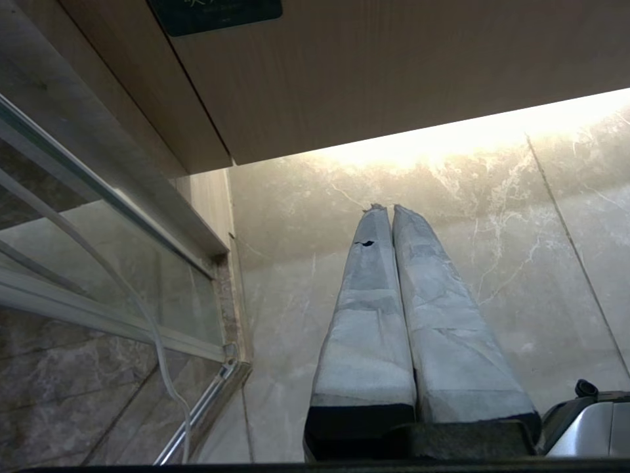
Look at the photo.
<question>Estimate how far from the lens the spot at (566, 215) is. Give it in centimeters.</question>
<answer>70.3</answer>
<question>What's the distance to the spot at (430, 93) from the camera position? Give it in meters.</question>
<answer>0.495</answer>
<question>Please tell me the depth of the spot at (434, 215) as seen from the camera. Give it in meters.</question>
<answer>0.723</answer>
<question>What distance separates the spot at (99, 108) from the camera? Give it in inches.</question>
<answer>14.1</answer>
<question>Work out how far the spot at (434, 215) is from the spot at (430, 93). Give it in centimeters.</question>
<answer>27.3</answer>
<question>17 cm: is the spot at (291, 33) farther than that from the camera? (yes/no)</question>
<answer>yes</answer>
